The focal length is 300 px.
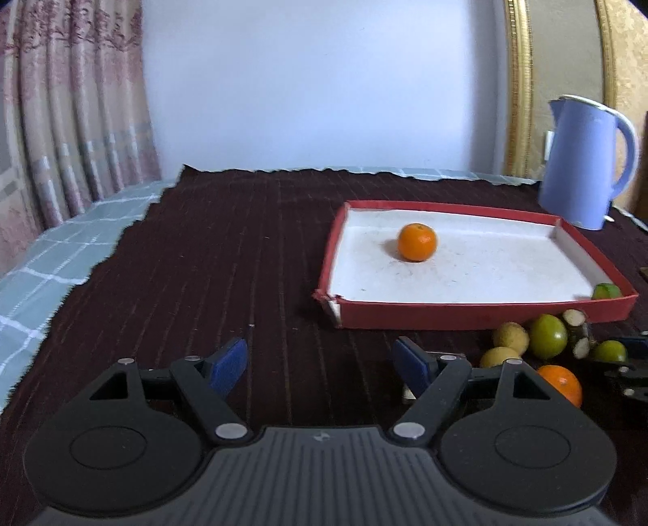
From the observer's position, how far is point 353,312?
0.208 meters

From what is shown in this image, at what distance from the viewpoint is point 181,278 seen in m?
0.292

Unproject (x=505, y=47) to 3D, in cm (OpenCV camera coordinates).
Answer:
(49.1, -59.0, 52.9)

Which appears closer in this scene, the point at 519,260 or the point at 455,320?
the point at 455,320

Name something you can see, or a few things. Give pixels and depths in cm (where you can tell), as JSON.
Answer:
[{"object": "dark striped cloth", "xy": [222, 263], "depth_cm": 31.4}, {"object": "white floor", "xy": [465, 280], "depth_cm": 26.9}, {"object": "blue kettle", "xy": [583, 162]}, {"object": "green fruit", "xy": [605, 290]}]

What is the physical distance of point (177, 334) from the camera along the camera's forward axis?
0.223 metres

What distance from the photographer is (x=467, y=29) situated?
1.913ft

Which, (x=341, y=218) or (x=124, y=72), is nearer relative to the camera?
(x=341, y=218)

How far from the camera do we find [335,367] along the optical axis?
0.195 metres

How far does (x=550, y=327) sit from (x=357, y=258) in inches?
7.72

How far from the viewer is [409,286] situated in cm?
26.7

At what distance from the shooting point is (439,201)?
449 mm

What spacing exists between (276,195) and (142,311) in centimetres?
30.7

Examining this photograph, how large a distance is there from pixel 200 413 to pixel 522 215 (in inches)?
16.23

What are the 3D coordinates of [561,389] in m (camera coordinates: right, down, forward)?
(0.142, 0.071, 0.126)

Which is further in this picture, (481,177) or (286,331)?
(481,177)

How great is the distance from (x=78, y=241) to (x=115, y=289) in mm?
248

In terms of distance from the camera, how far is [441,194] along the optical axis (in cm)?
47.8
